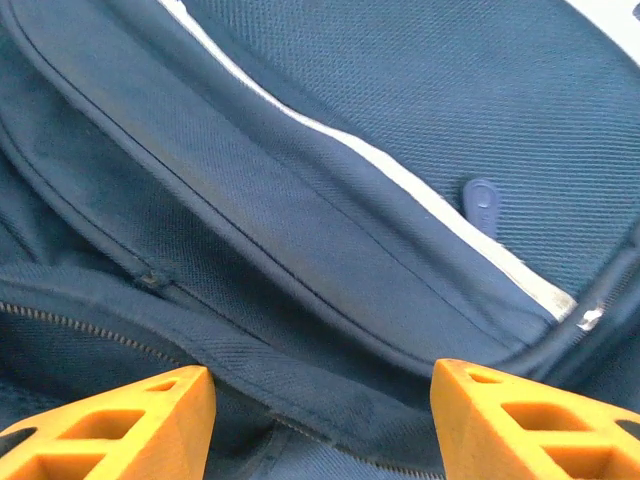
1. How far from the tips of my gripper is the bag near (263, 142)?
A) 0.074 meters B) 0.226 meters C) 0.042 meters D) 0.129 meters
A) 0.074 meters
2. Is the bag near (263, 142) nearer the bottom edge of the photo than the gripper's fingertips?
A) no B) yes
A) no
